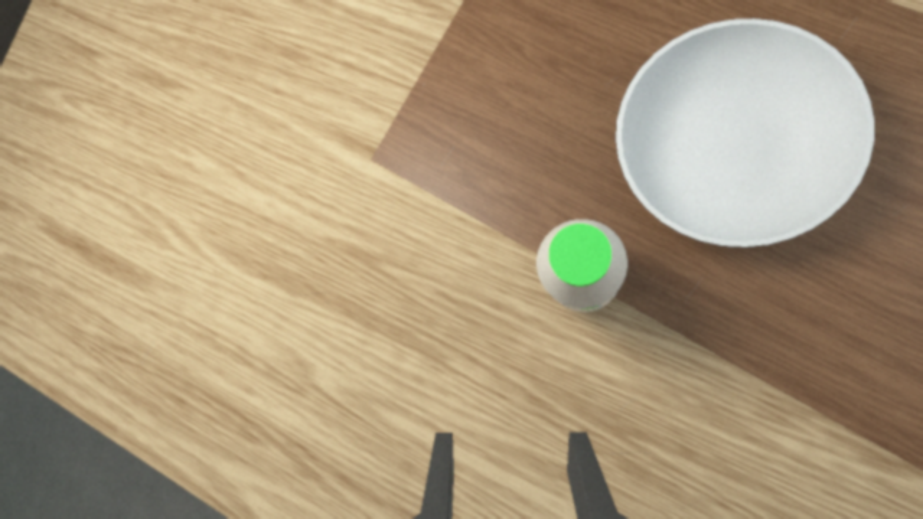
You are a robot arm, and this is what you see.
What lateral offset separates the bowl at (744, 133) from the gripper's fingertips, in cm? Roughly is fine. Number only. Use signs: + is right.
=> 17
How far must you still advance to be level with the bowl, in cm? Roughly is fine. Number only.
=> 23
In the direction the gripper is pointing, how far off is the bottle, in cm? Roughly is fine. Number only.
=> 10
gripper to the bottle: go left or go right?
=> right
